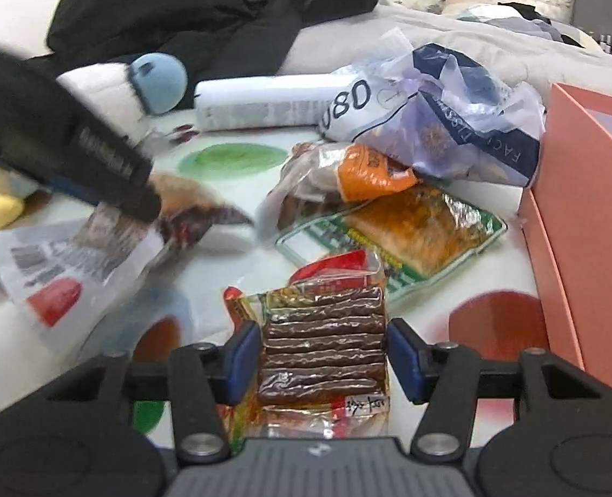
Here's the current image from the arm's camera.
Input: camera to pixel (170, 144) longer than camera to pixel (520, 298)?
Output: Yep.
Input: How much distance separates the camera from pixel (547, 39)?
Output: 83.4 cm.
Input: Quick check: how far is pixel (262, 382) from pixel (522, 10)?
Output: 151.5 cm.
